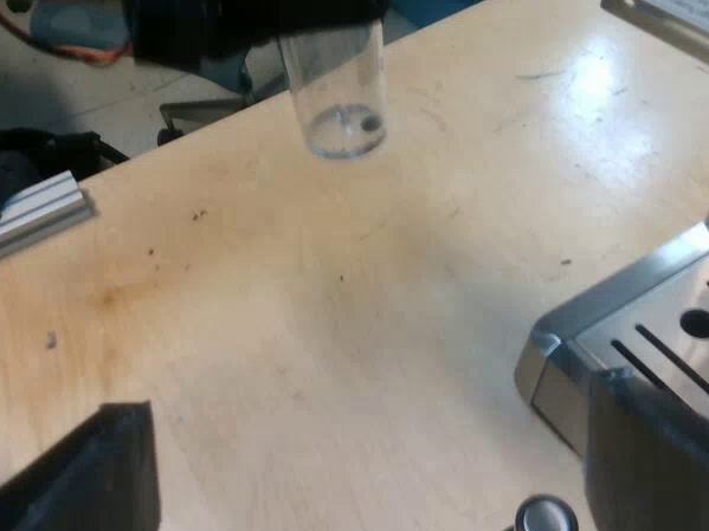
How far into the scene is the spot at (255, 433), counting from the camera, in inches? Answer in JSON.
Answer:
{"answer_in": 16.4}
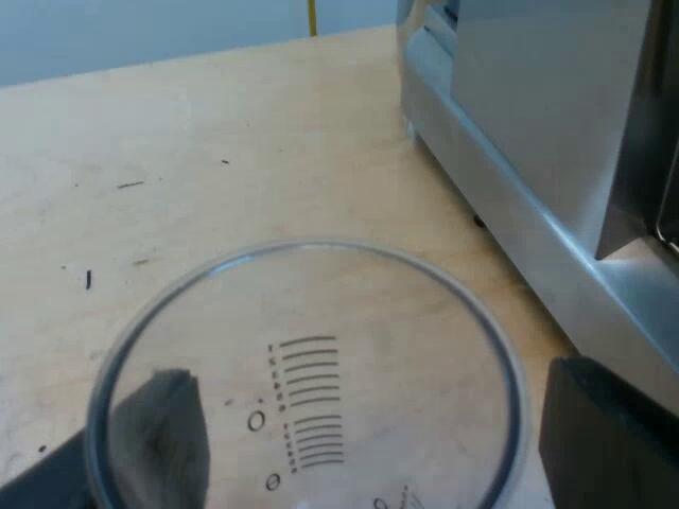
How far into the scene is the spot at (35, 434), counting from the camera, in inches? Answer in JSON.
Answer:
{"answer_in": 8.8}
